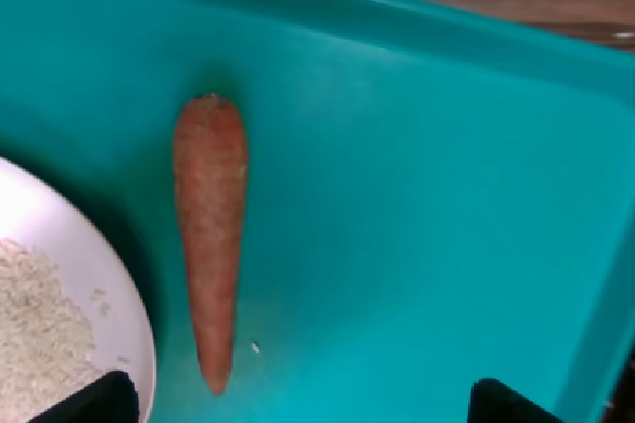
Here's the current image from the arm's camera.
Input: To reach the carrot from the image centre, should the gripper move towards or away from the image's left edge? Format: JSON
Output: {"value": "towards"}
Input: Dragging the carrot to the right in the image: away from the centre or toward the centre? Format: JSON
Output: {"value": "toward the centre"}
